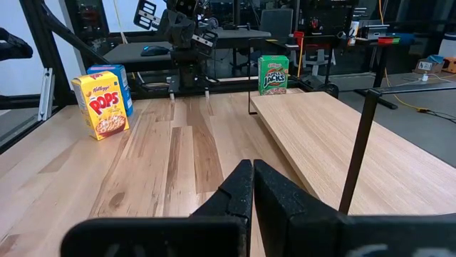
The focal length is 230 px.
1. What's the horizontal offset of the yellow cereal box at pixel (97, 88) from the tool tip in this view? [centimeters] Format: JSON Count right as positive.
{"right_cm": -27.5}
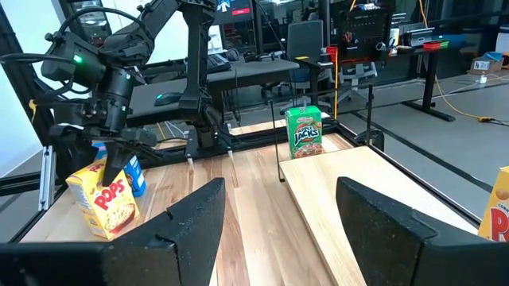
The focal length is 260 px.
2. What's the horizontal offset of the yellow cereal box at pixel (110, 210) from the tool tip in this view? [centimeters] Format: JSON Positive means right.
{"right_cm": -27.3}
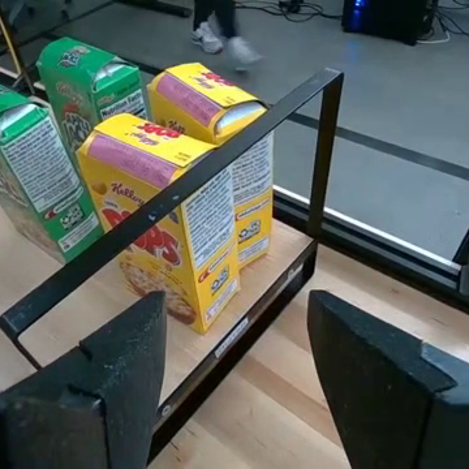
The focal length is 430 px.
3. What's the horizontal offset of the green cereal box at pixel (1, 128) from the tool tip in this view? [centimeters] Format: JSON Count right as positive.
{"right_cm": -12.6}
